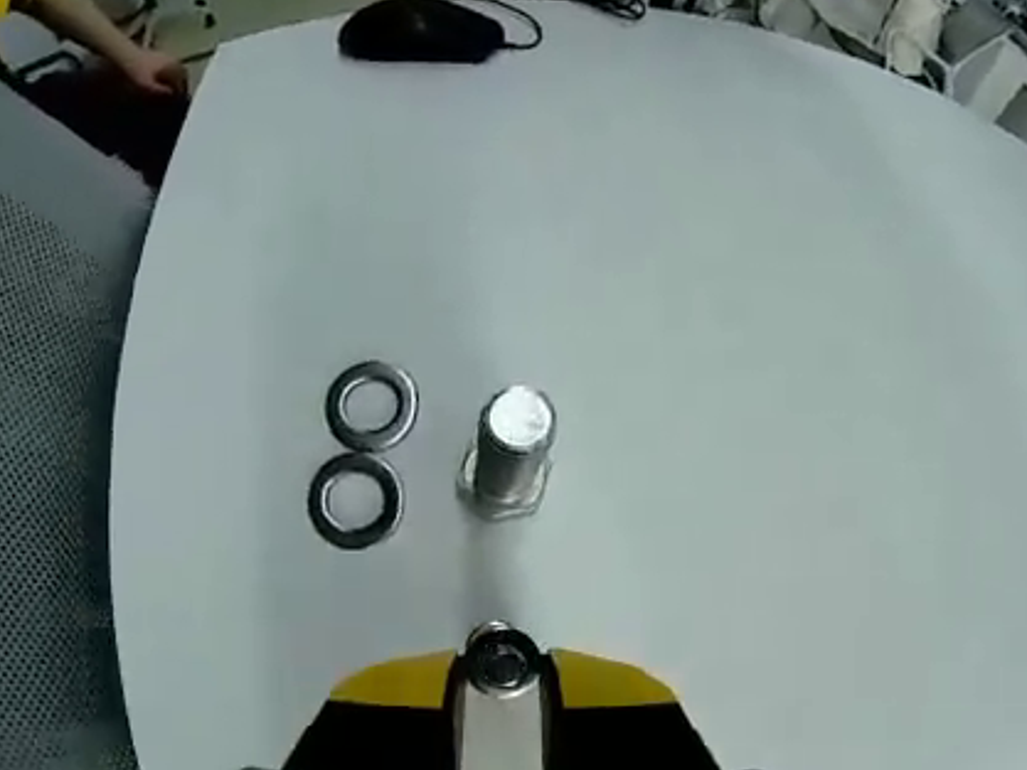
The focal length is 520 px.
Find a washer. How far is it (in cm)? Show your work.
Position in the image: (375, 370)
Opposite edges: (326, 407), (417, 407)
Size in pixels = 417 − 326 = 91 px
Physical size ≈ 3.6 cm
Depth = focal length × physical size / size in pixels = 520 × 3.6 / 91 = 20.6 cm
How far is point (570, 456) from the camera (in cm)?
19.4
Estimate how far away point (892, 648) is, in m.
0.168
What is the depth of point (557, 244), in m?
0.228
